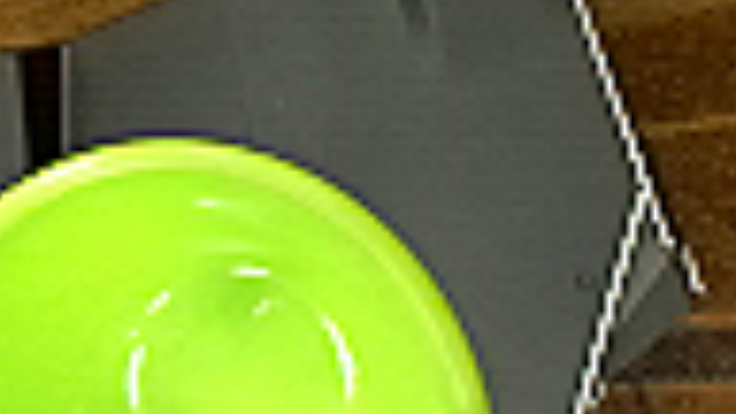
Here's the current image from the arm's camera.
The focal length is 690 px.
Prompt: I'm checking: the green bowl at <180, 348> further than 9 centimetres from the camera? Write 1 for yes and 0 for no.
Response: 1

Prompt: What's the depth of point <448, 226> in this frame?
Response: 41 centimetres.

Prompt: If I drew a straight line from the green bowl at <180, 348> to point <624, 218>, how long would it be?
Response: 27 centimetres.

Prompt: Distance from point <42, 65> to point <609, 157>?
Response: 46 centimetres.

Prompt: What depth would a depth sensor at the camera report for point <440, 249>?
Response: 41 centimetres.

